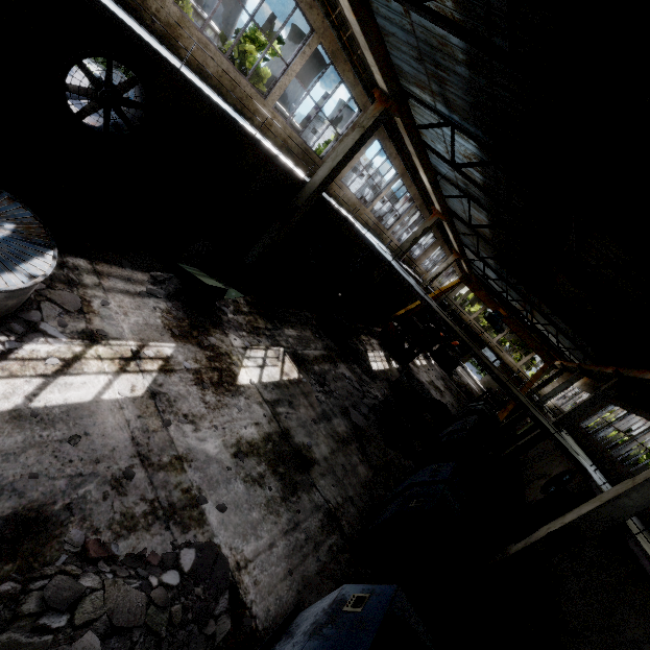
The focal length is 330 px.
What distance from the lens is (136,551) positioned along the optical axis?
4.17 metres

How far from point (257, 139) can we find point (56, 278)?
6.54 meters

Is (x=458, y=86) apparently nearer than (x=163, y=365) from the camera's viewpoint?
No

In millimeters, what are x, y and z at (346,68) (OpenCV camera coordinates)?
(826, -9665, 12457)

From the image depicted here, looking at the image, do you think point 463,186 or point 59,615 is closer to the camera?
point 59,615

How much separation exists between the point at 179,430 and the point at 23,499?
224 centimetres

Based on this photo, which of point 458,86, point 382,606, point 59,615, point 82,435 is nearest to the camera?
point 59,615

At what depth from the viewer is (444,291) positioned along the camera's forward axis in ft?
93.8

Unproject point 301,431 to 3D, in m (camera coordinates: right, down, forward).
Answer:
(-0.59, 2.64, 8.32)

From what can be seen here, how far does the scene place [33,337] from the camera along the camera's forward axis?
16.8 feet

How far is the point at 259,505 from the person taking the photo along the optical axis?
5.92 m

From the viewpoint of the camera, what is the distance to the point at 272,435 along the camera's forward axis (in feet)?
24.5

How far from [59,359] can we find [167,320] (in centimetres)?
258

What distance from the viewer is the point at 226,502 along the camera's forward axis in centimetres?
551

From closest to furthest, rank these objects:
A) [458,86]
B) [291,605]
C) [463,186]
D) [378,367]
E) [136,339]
[291,605]
[136,339]
[458,86]
[378,367]
[463,186]

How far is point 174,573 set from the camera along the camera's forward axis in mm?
4253

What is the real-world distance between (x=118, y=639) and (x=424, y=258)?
106ft

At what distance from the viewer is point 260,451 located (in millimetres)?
6860

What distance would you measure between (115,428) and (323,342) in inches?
364

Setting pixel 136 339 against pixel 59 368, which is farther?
pixel 136 339

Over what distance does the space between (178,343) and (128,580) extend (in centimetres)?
451

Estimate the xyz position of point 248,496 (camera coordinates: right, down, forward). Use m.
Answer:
(-1.34, 3.00, 5.90)

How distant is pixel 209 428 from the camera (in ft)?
20.8
